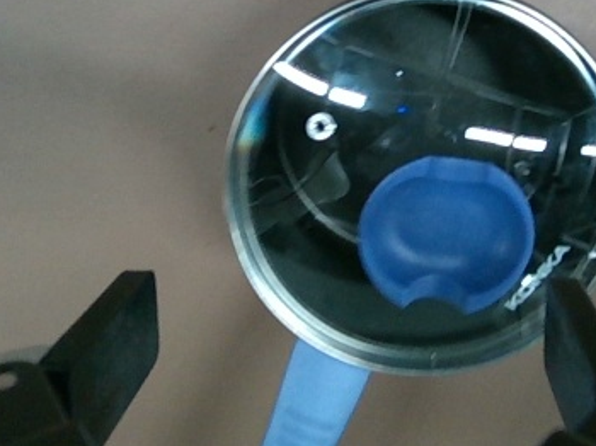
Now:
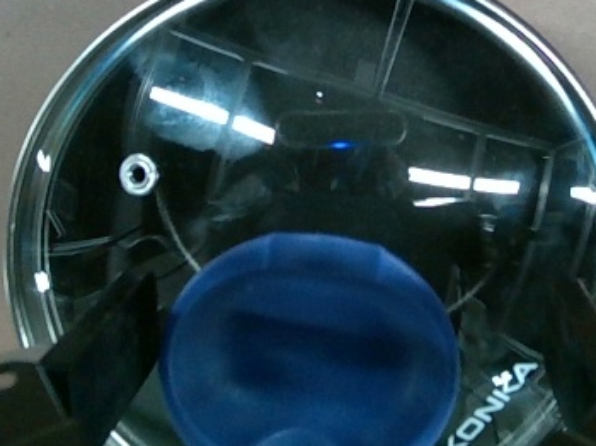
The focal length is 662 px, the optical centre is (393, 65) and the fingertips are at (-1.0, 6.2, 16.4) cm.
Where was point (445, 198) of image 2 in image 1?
[494, 151]
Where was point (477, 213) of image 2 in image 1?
[516, 163]
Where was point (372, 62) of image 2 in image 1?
[439, 51]
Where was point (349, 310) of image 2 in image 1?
[470, 202]
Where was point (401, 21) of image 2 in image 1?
[462, 23]
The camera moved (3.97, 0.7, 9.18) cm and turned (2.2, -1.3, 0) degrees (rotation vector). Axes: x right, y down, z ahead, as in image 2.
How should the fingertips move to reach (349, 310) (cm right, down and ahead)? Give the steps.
In image 1: (470, 202)
Lens distortion: small
With the camera's turn undone = (470, 202) rotated by (-2.2, 1.3, 0) degrees = (486, 229)
Disparity in x = 486 - 349 = 137 px
Pixels from centre = 486 - 393 = 93 px
Depth = (focal length * move right - pixels from centre * move ahead) / disparity = (662 * 3.97 - 93 * 9.18) / 137 = (2628.14 - 853.74) / 137 = 1774.4 / 137 = 13.0 cm
Right of the camera = (x - centre x) * depth / focal length = (349 - 393) * 13.0 / 662 = -0.9 cm
Down from the camera = (y - centre y) * depth / focal length = (310 - 65) * 13.0 / 662 = 4.8 cm
From the fingertips = (right, down, depth) - fingertips = (-0.9, 4.8, 13.0) - (-1.0, 6.2, 16.4) = (0.1, -1.4, -3.4) cm
Between the fingers? maybe
